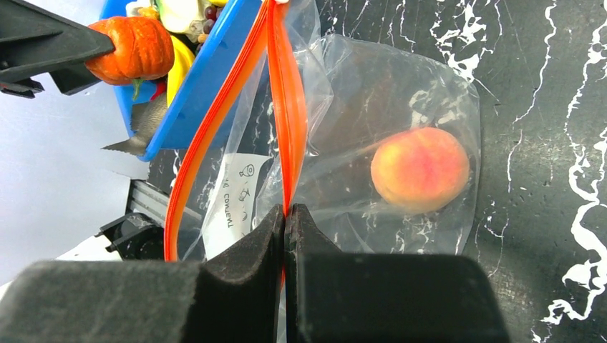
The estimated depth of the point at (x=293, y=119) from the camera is 134 millimetres.
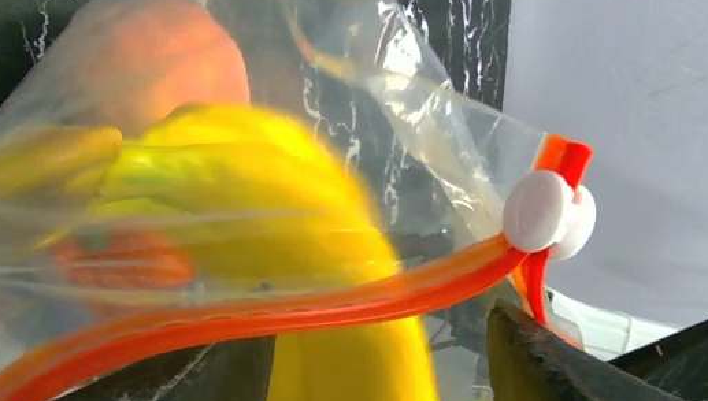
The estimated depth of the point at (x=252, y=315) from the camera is 121 millimetres.
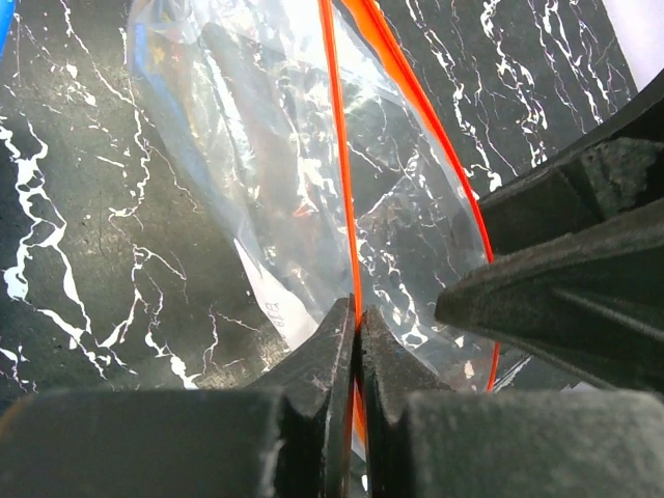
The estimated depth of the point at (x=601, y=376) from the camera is 125 millimetres.
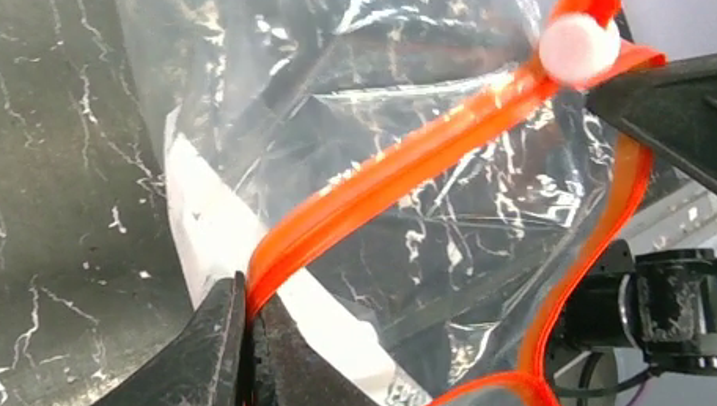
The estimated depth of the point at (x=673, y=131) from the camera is 254 millimetres.
